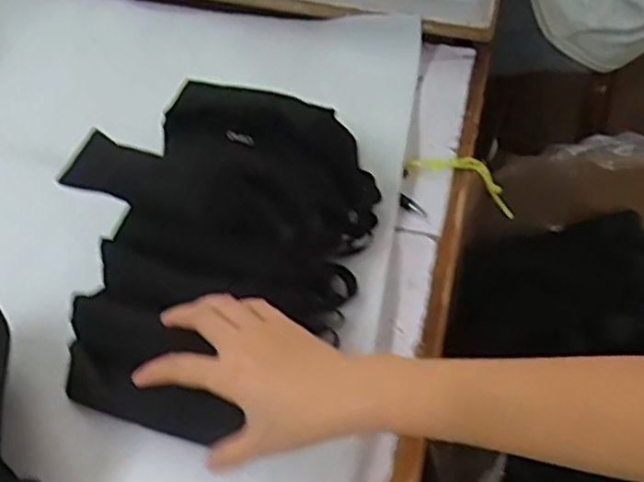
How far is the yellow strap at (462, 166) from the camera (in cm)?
76.3
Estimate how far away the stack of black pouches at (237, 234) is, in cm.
57.6
